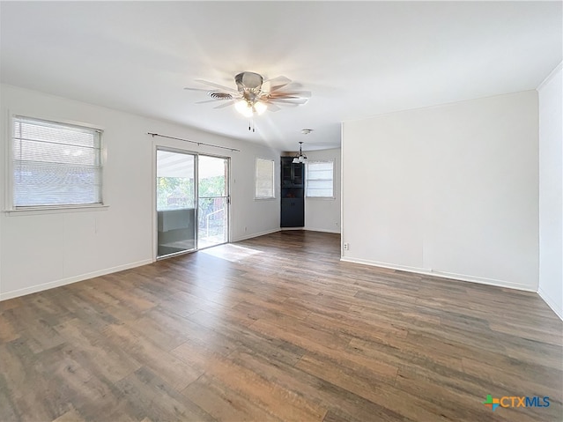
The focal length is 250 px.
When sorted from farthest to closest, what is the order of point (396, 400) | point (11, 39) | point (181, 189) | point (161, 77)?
point (181, 189)
point (161, 77)
point (11, 39)
point (396, 400)

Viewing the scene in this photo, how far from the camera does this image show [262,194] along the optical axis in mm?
7350

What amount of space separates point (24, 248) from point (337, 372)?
3887 millimetres

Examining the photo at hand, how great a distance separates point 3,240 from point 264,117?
12.6 feet

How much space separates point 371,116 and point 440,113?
3.23 feet

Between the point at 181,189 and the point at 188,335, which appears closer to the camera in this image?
the point at 188,335

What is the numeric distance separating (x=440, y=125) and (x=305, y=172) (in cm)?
486

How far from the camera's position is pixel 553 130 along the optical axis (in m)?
2.68

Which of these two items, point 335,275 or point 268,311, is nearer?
point 268,311

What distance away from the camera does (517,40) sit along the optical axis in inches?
80.8

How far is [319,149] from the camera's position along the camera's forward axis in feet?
25.4

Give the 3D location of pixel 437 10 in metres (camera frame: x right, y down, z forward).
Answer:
(1.07, -1.38, 1.69)

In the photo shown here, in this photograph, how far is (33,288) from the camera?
311 cm

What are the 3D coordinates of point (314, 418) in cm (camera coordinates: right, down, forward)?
(19, 117, 138)

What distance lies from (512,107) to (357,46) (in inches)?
101

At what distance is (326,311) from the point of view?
2.64 meters

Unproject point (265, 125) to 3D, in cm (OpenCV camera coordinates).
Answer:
(-31, -167, 479)

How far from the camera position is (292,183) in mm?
8157

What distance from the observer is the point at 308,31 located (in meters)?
1.91

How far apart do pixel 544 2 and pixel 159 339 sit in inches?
150

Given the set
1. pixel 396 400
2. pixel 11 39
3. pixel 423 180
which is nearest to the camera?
pixel 396 400

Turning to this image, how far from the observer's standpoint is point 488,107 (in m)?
3.30

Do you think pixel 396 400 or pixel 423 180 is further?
pixel 423 180
